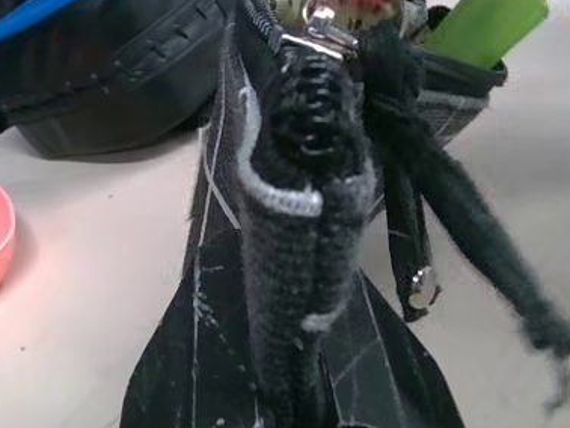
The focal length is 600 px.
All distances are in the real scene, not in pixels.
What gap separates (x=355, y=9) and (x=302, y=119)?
0.04 metres

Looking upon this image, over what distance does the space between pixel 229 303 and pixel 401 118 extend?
0.03m

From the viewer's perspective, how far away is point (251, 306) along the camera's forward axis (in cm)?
5.9

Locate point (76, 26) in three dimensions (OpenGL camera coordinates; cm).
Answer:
(-13.5, 12.2, -37.1)

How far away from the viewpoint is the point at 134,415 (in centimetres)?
6.1

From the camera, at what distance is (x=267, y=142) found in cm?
5.9

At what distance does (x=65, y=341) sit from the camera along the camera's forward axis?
0.898 ft

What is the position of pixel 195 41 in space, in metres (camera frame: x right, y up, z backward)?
(-0.061, 0.118, -0.401)

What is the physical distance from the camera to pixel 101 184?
401mm

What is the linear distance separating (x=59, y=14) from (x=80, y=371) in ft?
0.79

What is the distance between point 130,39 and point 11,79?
0.13 metres

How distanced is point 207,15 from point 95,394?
27.4 centimetres

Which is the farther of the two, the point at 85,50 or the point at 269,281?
the point at 85,50

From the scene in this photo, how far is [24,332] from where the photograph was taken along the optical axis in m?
0.29

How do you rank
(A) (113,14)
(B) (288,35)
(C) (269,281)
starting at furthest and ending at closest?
(A) (113,14) > (B) (288,35) > (C) (269,281)

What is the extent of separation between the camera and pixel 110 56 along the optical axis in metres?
0.38

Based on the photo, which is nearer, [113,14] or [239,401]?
[239,401]

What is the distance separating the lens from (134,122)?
41.0cm

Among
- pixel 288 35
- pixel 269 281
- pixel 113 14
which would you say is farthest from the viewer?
pixel 113 14

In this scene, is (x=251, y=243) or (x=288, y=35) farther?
(x=288, y=35)

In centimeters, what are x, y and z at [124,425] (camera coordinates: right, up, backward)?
(-1.7, -2.2, -6.0)

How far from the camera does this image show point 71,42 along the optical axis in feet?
1.25
